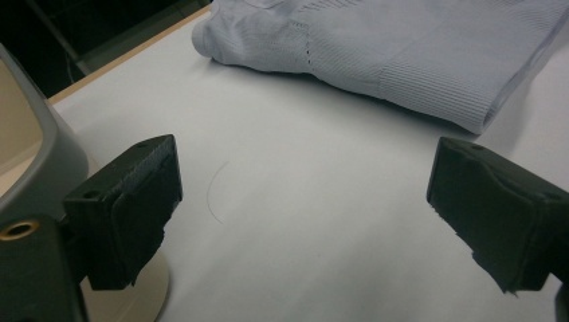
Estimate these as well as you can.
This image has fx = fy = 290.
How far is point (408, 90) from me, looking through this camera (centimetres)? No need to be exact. It's 16 cm away.
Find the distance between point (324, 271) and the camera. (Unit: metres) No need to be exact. Approximately 0.13 m.
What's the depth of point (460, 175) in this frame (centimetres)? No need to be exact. Roughly 8 cm.
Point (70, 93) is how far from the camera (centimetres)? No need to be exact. Close to 41 cm.
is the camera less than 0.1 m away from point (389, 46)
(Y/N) N
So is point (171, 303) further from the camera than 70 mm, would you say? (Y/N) Y
